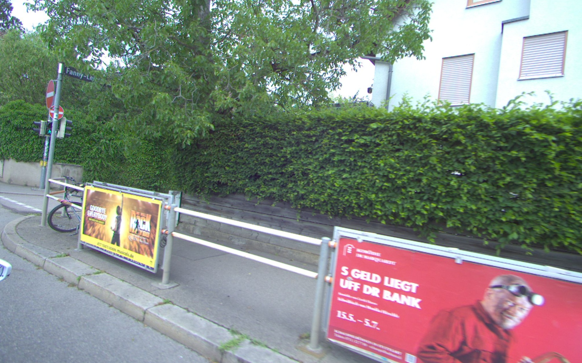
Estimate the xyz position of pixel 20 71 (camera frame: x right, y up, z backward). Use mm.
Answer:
(-14463, 6064, -15891)

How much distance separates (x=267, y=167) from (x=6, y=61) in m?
17.6

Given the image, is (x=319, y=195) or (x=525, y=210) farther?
(x=319, y=195)

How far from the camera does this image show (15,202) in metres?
9.45

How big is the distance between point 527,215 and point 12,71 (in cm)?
2190

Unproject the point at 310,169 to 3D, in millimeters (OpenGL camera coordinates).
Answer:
(324, 331, -5207)

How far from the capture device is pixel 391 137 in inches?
183

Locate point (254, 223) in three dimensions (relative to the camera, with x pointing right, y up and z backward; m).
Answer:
(-0.78, -0.67, -6.18)

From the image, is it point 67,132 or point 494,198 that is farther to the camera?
point 67,132

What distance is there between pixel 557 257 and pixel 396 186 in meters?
2.18

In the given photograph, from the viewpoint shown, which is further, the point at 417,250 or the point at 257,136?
the point at 257,136

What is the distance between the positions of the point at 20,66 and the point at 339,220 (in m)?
18.7

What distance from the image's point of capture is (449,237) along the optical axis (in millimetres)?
4481

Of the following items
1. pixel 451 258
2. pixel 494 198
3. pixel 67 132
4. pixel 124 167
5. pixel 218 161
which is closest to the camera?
pixel 494 198

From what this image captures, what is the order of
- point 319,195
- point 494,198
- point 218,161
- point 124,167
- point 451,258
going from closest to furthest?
point 494,198 < point 451,258 < point 319,195 < point 218,161 < point 124,167

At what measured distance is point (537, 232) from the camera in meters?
3.74

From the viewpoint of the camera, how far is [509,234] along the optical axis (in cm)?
386

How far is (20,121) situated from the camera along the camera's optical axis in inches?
494

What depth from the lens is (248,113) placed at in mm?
4955

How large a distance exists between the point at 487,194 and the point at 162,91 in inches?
209

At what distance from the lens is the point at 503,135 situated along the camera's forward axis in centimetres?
394

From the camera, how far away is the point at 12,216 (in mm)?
7324

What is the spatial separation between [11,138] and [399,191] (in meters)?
15.9
